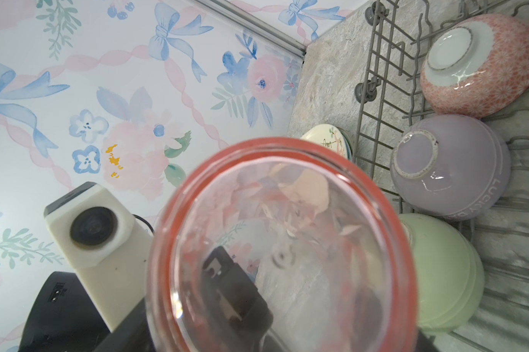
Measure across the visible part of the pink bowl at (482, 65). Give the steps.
Actual span ≈ 9.5 cm
Edge pixels: (457, 24), (508, 104)
Span in the image = √((508 − 457)² + (104 − 24)²) = 95 px
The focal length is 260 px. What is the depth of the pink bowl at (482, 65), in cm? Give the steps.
Depth = focal length × actual span ÷ span in the image = 260 × 9.5 ÷ 95 = 26.0 cm
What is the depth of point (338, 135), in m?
0.465
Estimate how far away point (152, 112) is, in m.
0.652
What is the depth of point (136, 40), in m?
0.644
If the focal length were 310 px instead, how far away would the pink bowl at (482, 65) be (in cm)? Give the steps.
Depth = focal length × actual span ÷ span in the image = 310 × 9.5 ÷ 95 = 31.0 cm
